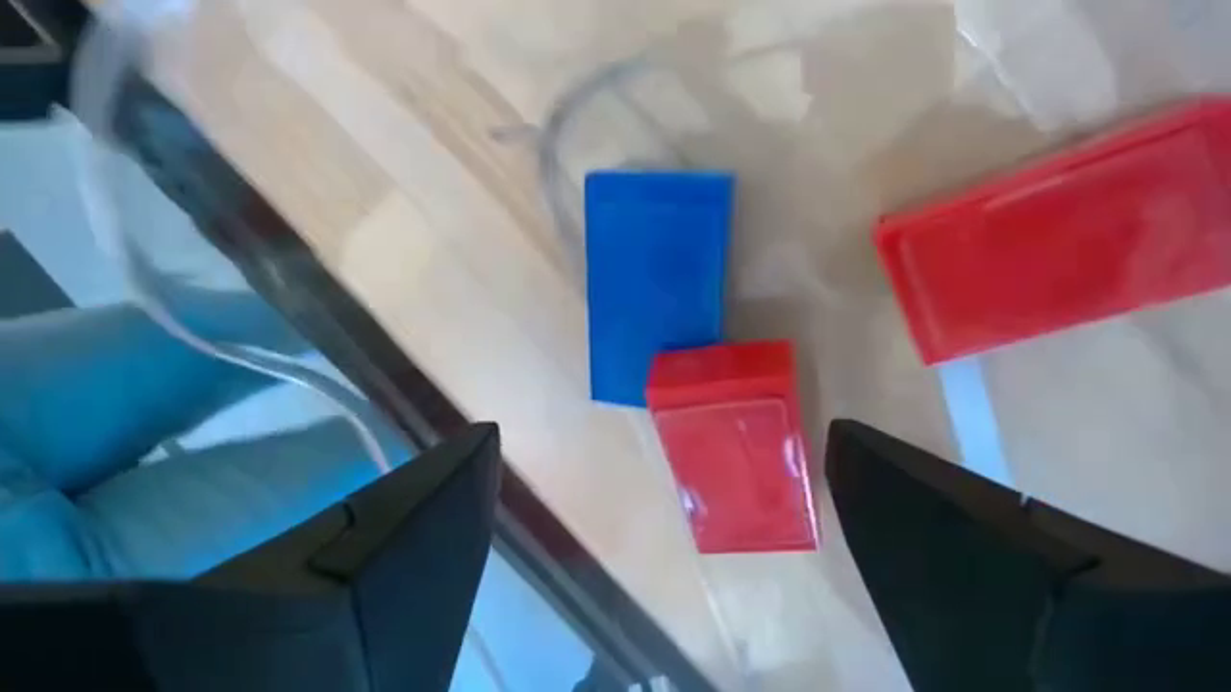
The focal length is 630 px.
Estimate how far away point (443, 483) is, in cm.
8.0
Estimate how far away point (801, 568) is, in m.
0.196
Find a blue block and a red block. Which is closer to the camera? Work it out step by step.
Blue block: at (656, 210), depth ≈ 15.3 cm
Red block: at (1087, 239), depth ≈ 12.0 cm
Depths: 12.0 < 15.3
Answer: red block
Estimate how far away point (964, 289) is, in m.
0.131
